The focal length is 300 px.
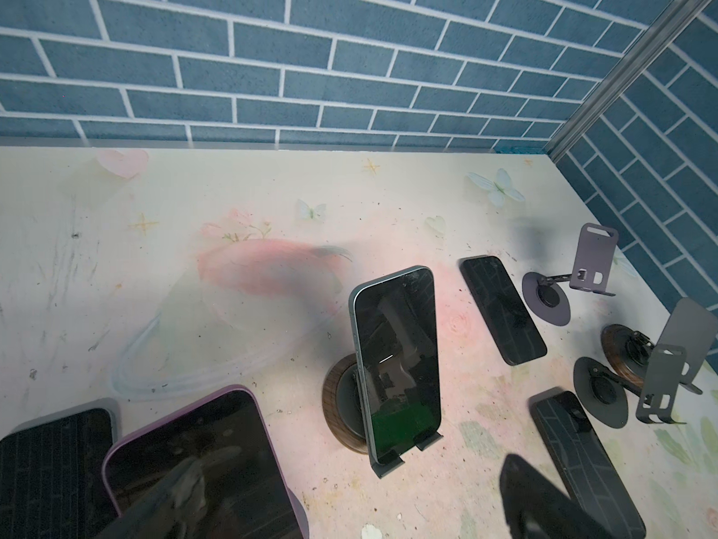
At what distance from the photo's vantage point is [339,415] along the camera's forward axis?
28.2cm

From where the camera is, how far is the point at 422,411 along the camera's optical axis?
253 millimetres

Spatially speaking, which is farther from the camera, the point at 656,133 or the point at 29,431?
the point at 656,133

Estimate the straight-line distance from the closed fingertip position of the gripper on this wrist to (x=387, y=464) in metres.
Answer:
0.182

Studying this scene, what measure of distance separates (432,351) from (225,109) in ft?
1.339

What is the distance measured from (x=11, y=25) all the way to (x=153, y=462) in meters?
0.421

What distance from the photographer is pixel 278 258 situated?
36.4 cm

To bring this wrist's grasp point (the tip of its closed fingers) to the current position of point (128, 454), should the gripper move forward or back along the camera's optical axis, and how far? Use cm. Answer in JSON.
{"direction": "forward", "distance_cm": 4.1}

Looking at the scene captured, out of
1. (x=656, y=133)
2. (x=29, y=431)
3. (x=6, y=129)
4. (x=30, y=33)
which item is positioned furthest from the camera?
(x=656, y=133)

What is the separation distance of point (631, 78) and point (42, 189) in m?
0.931

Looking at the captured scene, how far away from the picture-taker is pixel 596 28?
528mm

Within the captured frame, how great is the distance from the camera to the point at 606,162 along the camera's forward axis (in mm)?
661

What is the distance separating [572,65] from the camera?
573mm

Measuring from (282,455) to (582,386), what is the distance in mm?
393

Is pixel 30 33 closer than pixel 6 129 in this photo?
Yes

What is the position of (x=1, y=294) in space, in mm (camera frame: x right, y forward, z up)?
(-324, 261, -21)

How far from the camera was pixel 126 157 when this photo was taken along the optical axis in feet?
1.234

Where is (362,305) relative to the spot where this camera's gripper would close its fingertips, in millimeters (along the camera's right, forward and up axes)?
(6, 117, 34)

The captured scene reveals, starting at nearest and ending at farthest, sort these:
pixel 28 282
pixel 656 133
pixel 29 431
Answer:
pixel 29 431 → pixel 28 282 → pixel 656 133

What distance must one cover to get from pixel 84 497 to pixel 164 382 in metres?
0.088

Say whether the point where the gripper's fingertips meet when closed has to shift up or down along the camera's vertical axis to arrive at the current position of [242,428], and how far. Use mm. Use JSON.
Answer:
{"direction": "down", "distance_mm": 23}

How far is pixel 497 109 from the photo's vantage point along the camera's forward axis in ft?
1.957

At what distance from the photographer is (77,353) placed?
0.834ft

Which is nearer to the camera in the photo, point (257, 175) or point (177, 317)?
point (177, 317)

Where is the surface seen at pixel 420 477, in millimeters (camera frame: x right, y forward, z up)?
(60, 283, -190)

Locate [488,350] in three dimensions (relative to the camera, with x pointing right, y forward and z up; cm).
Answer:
(16.5, 38.6, -9.9)

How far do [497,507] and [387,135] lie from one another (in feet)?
1.721
